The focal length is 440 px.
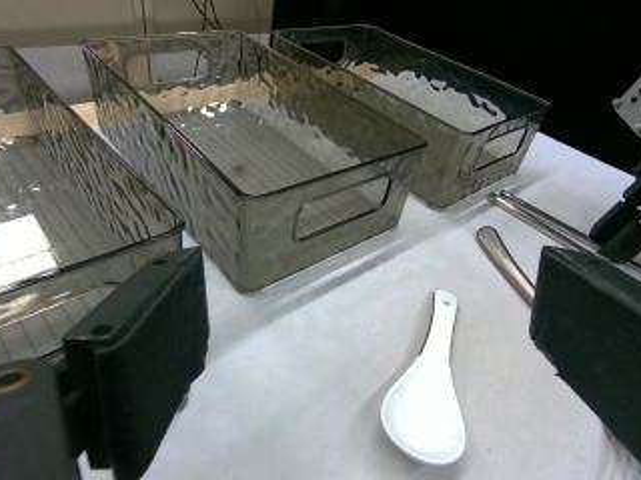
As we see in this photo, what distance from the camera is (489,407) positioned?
0.778ft

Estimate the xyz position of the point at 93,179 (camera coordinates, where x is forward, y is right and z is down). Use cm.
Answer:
(28.6, -14.7, -4.0)

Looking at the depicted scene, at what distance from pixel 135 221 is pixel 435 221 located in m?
0.236

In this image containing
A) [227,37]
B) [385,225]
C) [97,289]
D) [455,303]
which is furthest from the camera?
[227,37]

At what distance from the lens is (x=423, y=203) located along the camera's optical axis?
389mm

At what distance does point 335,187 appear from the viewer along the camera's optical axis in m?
0.265

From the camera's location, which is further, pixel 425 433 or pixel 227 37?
pixel 227 37

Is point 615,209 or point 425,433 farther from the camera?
point 615,209

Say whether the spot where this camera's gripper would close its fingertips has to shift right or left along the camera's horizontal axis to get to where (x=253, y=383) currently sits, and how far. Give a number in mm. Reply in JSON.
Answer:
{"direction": "left", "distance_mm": 49}

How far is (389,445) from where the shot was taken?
0.702 feet

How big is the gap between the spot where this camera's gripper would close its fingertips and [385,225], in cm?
23.0

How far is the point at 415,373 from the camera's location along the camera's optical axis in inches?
9.35

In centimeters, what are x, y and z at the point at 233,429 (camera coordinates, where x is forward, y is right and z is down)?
(21.1, -4.2, 9.1)

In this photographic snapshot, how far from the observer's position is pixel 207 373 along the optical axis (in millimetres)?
232

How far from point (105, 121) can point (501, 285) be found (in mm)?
356

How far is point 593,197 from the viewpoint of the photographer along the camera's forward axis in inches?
17.38

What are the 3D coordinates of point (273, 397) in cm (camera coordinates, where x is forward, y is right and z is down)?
(22.6, -2.4, 8.2)

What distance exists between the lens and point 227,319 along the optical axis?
0.261 meters

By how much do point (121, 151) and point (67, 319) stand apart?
180 mm

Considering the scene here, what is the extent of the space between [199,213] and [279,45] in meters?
0.260

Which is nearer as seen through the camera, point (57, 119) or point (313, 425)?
point (313, 425)

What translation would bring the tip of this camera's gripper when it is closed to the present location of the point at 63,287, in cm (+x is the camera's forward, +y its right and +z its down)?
(6.2, -11.5, 1.1)

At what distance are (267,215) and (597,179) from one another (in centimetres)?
41.8

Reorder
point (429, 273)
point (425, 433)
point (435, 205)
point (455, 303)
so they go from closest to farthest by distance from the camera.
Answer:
point (425, 433) < point (455, 303) < point (429, 273) < point (435, 205)

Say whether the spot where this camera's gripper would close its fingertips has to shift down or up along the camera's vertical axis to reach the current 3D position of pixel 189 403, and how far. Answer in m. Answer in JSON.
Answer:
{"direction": "down", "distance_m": 0.074}

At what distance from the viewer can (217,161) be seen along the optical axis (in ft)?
1.282

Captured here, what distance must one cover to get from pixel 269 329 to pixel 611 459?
19.8 cm
